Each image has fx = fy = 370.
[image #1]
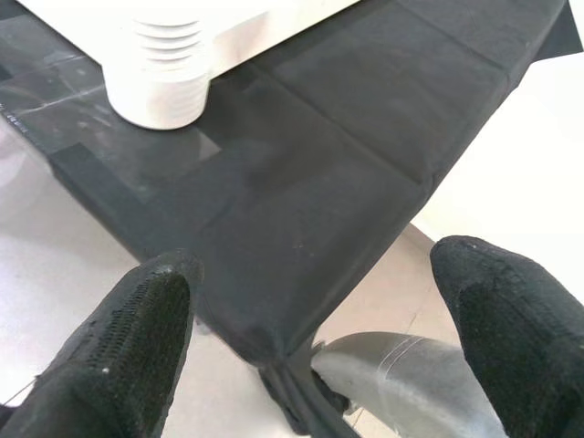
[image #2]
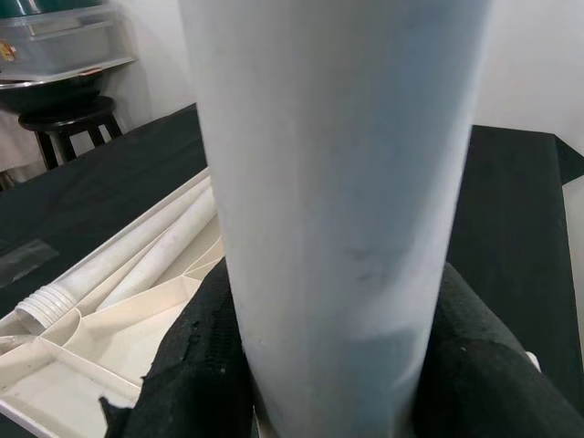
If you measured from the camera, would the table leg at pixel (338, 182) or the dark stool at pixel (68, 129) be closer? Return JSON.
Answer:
{"result": "table leg"}
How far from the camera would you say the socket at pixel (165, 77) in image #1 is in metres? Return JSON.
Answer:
{"result_m": 0.201}
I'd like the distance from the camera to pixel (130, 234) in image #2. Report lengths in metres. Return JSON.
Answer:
{"result_m": 0.406}
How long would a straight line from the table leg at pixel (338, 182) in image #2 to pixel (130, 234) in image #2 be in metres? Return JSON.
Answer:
{"result_m": 0.402}
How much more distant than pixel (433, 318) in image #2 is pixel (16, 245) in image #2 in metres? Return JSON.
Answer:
{"result_m": 0.372}
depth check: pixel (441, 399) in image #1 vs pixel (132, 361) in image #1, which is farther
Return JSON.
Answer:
{"result": "pixel (441, 399) in image #1"}
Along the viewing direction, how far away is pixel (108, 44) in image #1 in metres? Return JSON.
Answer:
{"result_m": 0.195}
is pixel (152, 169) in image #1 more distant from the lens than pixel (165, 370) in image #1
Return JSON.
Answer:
{"result": true}
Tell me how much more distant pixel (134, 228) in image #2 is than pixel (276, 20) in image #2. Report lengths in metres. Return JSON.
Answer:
{"result_m": 0.377}
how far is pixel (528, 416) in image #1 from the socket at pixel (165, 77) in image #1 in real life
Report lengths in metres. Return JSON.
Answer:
{"result_m": 0.210}
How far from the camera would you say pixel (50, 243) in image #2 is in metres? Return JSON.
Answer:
{"result_m": 0.431}
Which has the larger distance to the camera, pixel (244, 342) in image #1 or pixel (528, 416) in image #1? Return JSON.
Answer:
{"result": "pixel (244, 342) in image #1"}
